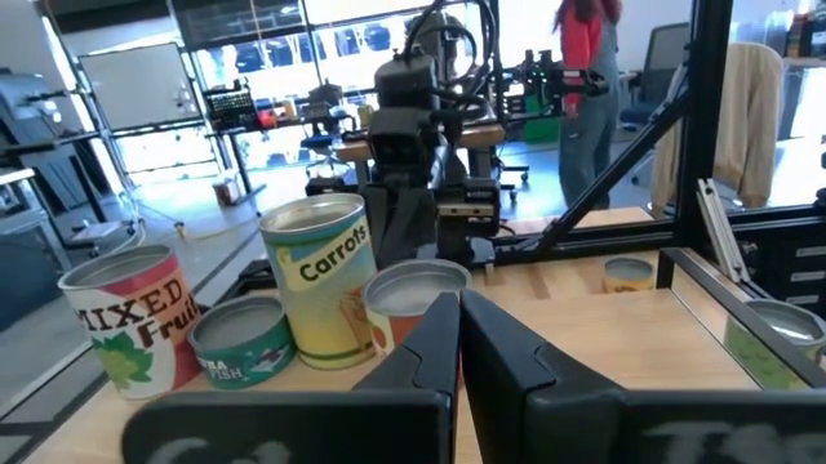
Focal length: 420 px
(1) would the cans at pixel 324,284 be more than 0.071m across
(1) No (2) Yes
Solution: (1)
